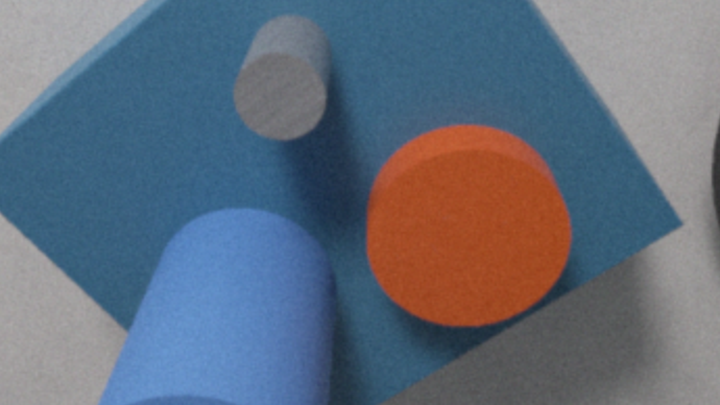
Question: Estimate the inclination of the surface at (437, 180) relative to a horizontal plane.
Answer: 0°

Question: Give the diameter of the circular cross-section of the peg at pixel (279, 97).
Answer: 1.8 cm

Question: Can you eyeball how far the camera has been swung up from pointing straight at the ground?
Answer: 27°

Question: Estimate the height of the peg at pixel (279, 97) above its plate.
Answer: 2.7 cm

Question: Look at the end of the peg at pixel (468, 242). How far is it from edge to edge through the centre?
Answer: 4.6 cm

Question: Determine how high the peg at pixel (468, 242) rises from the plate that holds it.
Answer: 1.4 cm

